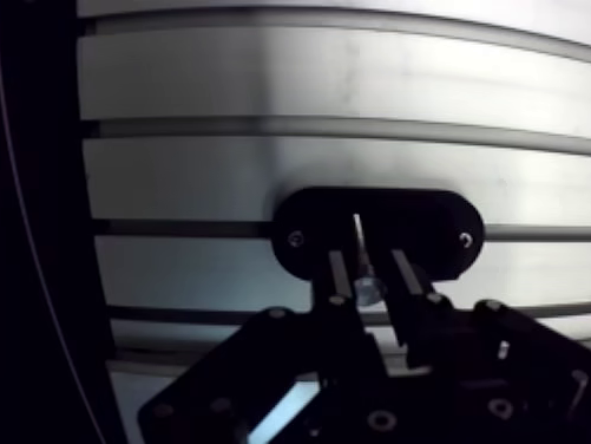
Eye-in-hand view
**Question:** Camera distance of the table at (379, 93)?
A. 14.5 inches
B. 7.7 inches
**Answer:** B

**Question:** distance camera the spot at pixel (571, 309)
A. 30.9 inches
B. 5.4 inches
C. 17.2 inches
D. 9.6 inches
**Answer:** D

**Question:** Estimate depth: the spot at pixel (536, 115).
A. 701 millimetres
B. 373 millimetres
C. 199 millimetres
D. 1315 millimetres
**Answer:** C

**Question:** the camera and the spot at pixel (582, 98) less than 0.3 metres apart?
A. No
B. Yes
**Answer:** B

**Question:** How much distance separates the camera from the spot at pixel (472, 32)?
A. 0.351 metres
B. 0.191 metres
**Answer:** B

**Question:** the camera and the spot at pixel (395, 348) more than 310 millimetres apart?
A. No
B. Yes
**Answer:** A

